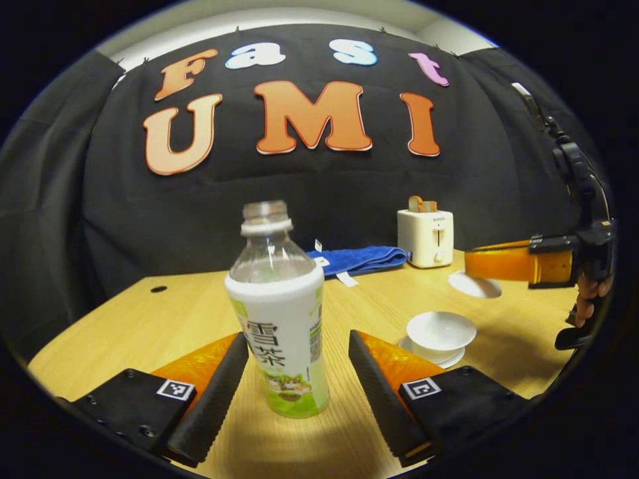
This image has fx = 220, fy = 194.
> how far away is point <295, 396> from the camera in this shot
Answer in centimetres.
Somewhere near 10.5 cm.
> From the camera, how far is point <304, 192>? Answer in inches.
22.5 in or so.
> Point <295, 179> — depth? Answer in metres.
Estimated at 0.554 m.
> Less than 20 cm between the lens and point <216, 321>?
No
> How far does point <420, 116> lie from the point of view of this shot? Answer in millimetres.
It's 568 mm away.
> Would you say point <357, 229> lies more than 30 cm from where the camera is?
Yes
